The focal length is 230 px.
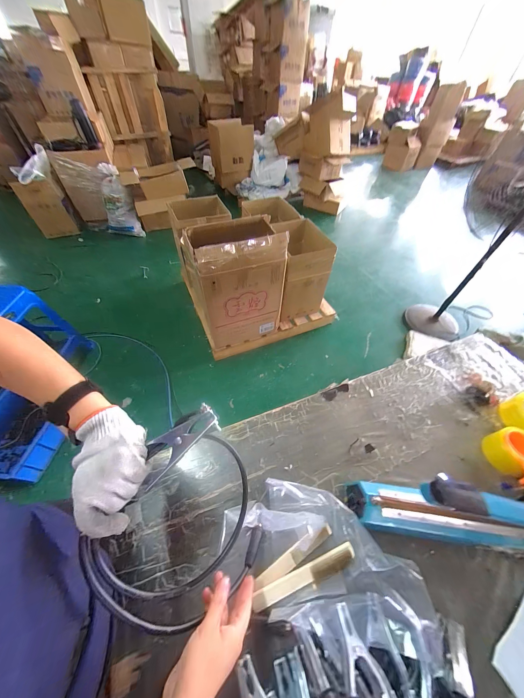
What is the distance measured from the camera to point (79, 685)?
0.277 metres

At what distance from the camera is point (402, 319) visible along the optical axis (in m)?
1.908

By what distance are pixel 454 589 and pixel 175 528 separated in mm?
537

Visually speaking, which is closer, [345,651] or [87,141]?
[345,651]

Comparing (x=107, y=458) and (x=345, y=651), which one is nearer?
(x=107, y=458)

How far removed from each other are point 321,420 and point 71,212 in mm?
2728

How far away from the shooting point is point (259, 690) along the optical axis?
1.033 feet

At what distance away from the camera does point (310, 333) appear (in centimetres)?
179.4

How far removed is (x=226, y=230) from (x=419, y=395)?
114.4 cm

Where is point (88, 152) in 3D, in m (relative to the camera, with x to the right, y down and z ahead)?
(-1.403, -1.586, 1.883)

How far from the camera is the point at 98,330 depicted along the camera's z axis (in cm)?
181.2

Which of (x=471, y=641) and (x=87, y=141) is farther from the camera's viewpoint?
(x=87, y=141)

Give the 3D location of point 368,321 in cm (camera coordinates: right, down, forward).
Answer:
(89.1, -23.0, 195.4)

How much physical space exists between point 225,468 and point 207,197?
1779mm

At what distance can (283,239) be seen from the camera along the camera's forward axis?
113.9 centimetres

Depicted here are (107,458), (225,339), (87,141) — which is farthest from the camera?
(87,141)

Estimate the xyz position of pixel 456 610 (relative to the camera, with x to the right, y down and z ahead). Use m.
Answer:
(0.346, 0.468, 0.417)

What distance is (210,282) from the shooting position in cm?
114.6

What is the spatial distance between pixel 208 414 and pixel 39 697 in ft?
0.896

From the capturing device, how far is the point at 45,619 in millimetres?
222

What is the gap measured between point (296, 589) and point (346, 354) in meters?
1.390

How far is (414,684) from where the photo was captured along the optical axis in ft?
1.107

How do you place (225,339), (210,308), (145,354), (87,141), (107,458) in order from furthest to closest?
(87,141) > (145,354) > (225,339) > (210,308) > (107,458)
